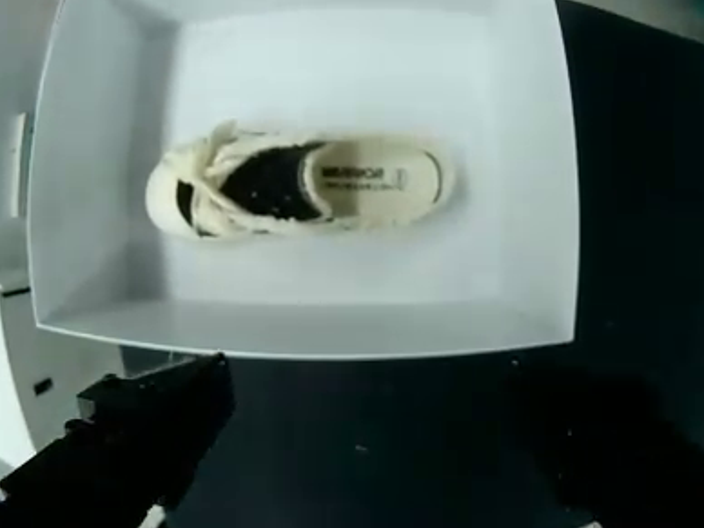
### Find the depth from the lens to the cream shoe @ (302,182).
Around 10.0 in.

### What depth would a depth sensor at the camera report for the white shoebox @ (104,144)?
Around 11.6 in.

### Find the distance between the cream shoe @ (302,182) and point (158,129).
Around 7.9 in.

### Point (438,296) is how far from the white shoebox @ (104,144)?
Around 13.7 in.

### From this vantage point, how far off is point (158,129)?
Around 13.3 in.

